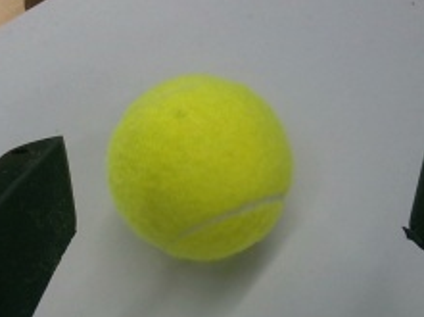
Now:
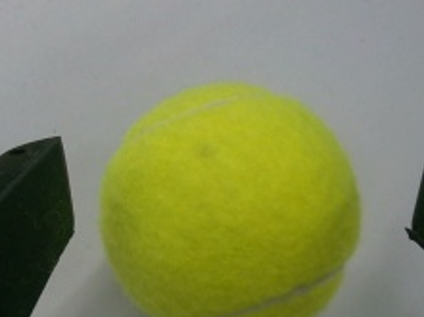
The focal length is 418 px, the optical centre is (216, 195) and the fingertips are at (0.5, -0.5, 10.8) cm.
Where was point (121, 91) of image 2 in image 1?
[117, 93]
